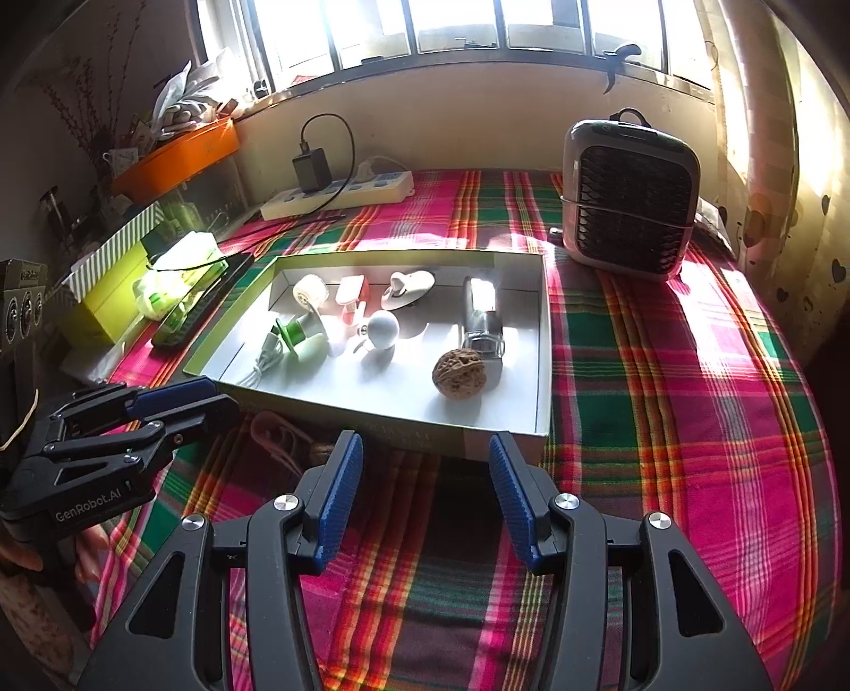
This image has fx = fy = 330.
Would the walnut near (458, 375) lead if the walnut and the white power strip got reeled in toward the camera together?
Yes

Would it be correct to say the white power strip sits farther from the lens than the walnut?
Yes

